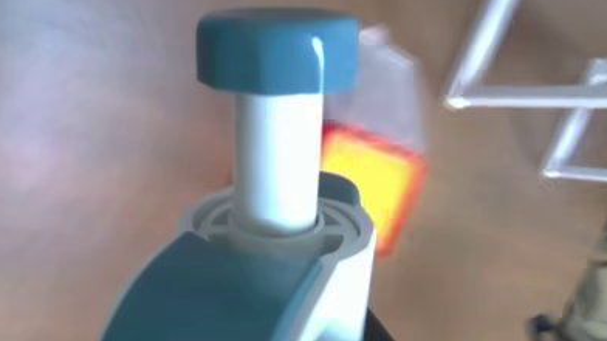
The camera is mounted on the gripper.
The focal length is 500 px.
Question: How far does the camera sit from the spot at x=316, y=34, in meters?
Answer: ~0.064 meters

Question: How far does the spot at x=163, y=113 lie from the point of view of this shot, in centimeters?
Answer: ~32.3 centimeters

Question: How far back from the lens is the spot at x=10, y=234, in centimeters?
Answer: ~28.1 centimeters

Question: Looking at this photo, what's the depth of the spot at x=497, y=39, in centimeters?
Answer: ~56.6 centimeters

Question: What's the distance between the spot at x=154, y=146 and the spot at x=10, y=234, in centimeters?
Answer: ~10.2 centimeters

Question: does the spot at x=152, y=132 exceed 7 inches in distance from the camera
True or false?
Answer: True

